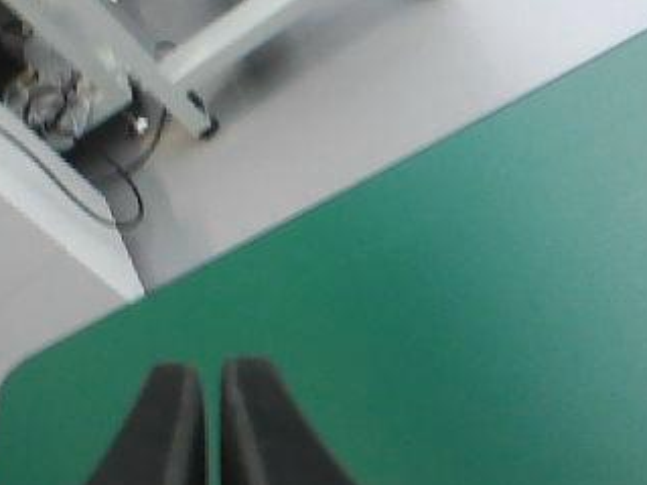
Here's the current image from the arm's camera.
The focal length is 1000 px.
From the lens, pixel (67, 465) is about 59.7 centimetres away.
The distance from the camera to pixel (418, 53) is 171.8 centimetres.
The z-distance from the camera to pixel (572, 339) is 49.9 centimetres.
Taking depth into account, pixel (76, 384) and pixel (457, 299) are 25.2 centimetres apart.
